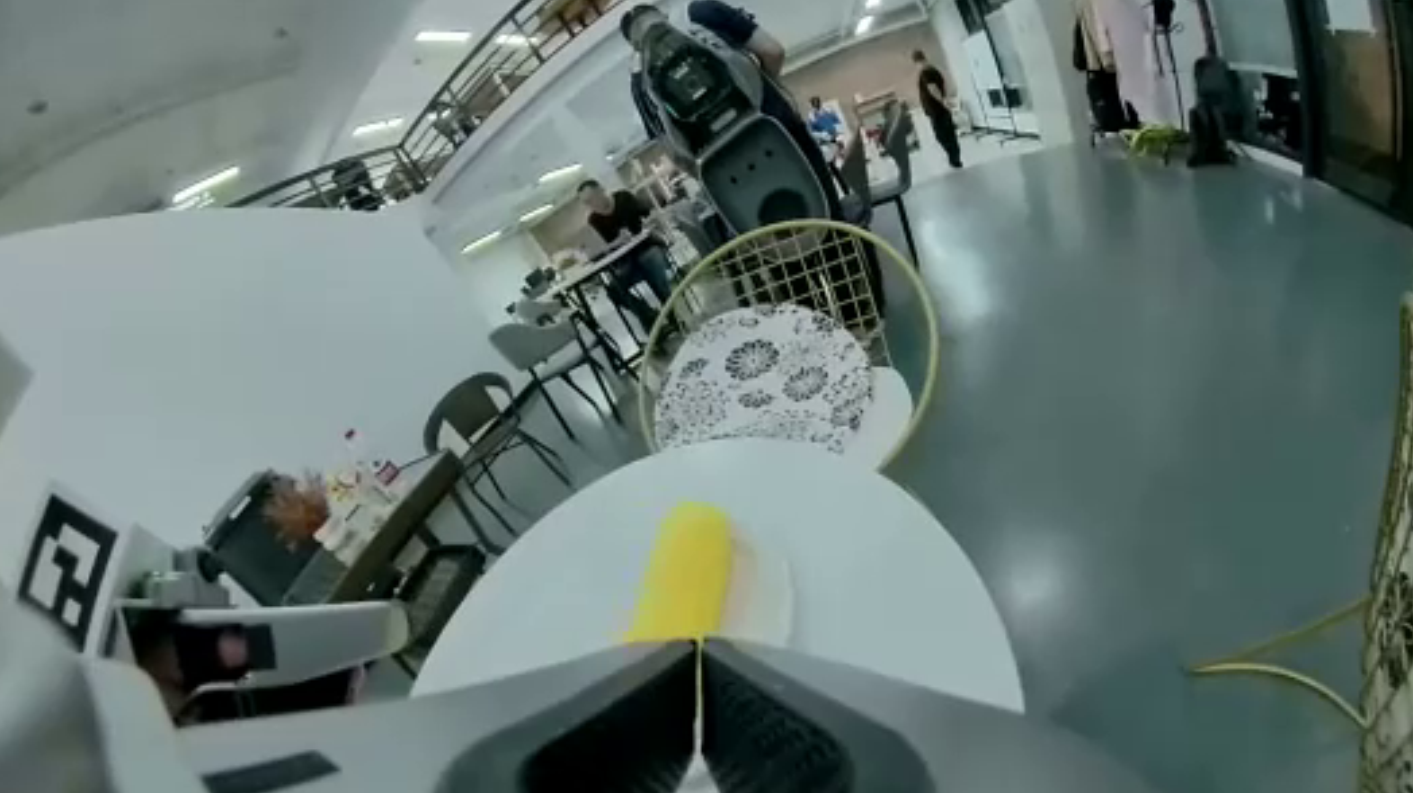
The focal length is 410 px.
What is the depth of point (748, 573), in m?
0.278
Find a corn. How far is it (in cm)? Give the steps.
Pixel: (688, 565)
Edges: (648, 567), (728, 590)
Apparent span = √((728 - 648)² + (590 - 567)²) = 83 px
Real span ≈ 5.1 cm
Distance = focal length · real span / apparent span = 410 · 5.1 / 83 = 25.2 cm
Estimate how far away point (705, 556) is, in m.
0.244
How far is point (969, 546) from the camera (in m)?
0.830
